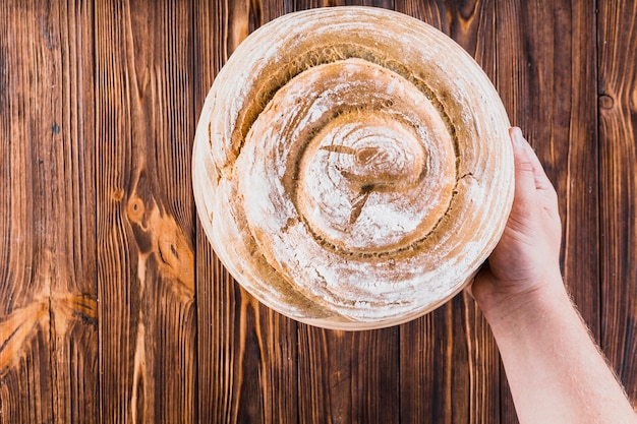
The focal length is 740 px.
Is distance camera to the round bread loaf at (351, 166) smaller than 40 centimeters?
No.
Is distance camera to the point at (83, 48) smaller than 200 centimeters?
Yes.
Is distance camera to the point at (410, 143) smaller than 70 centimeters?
Yes.
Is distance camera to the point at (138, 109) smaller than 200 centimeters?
Yes.
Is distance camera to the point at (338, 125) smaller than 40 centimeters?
No.
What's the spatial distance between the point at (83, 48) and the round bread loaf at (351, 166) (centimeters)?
~40.9 centimeters
